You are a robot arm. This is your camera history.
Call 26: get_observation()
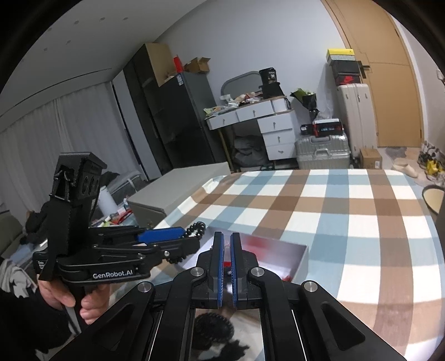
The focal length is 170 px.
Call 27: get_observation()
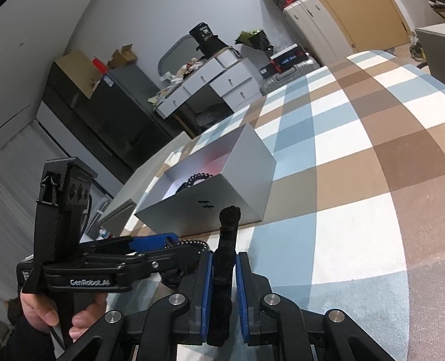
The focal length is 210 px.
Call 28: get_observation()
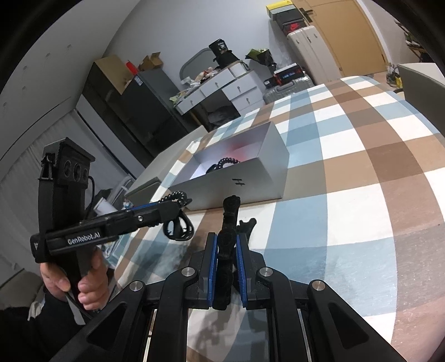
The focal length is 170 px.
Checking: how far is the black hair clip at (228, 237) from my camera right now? 0.116 meters
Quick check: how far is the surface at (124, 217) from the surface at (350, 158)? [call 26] 1.696 meters
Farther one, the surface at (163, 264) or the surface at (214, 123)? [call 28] the surface at (214, 123)
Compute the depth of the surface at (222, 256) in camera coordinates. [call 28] 0.109 meters
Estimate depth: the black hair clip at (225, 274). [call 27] 0.107 meters
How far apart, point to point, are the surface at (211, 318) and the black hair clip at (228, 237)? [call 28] 0.098 meters
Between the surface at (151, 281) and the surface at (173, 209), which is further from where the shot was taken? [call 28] the surface at (151, 281)
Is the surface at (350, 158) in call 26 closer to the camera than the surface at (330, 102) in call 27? no
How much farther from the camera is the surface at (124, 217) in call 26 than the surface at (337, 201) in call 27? 0.764 meters
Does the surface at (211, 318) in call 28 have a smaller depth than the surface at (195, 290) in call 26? no
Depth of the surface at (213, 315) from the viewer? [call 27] 0.093 meters
